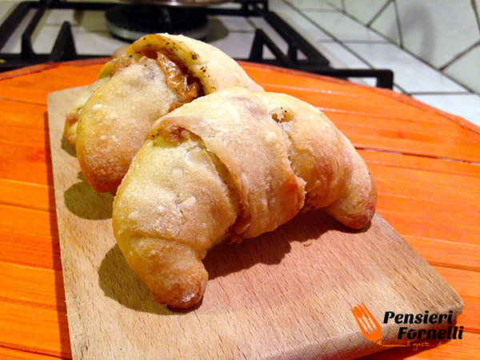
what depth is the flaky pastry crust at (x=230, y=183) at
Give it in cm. 27.0
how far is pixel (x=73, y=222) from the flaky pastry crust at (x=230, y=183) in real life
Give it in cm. 8.3
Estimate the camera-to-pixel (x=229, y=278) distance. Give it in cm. 28.3
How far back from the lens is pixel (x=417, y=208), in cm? 35.2
